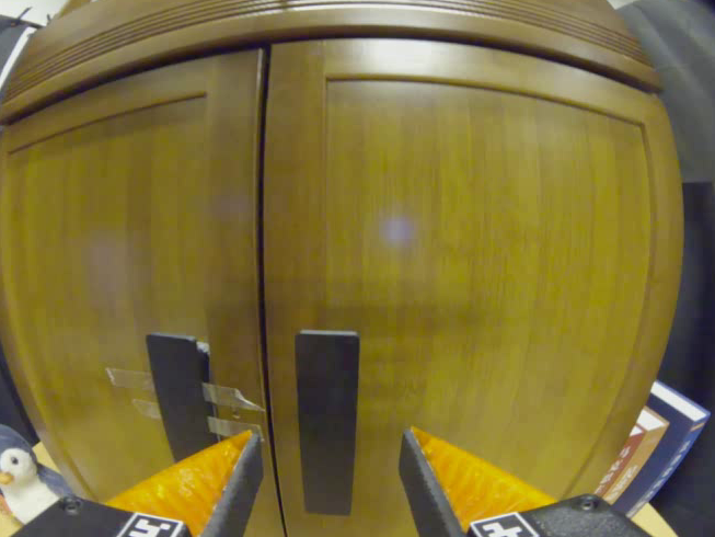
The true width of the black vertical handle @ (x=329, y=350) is 30 mm.
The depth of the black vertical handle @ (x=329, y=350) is 168 mm.
